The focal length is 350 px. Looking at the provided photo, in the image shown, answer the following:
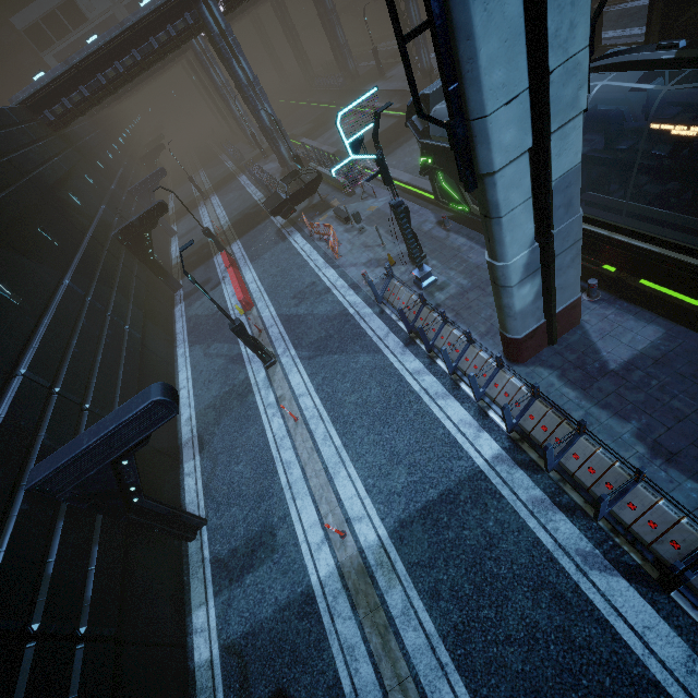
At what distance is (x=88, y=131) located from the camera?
3080 cm

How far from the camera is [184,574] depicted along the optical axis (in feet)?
33.8

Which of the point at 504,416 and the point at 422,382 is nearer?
the point at 504,416

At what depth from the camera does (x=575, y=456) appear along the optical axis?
7414 millimetres

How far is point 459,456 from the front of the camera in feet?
29.5

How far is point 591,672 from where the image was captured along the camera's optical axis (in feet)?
19.2

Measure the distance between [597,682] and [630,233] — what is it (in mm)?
9124

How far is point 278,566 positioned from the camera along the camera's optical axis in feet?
30.3

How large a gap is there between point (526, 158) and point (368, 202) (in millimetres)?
15020

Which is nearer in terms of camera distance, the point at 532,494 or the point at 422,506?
the point at 532,494

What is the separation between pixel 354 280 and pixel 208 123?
3225 inches

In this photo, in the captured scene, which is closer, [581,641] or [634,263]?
[581,641]

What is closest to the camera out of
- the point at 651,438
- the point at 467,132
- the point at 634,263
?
the point at 467,132

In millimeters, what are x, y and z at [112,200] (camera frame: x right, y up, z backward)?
(-16861, 10631, -24922)

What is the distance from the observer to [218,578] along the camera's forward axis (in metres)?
9.75

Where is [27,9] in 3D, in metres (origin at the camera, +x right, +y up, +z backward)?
(-40.49, 42.83, -44.00)

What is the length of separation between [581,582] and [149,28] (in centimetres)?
3293

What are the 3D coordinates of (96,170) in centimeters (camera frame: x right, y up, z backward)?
(-1921, 1356, -2655)

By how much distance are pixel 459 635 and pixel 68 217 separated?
23258 mm

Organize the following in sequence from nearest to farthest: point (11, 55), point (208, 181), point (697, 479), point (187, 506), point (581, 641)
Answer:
point (581, 641) < point (697, 479) < point (187, 506) < point (208, 181) < point (11, 55)

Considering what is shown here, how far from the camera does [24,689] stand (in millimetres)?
5691

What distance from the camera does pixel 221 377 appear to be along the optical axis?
1559cm

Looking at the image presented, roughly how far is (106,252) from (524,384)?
821 inches
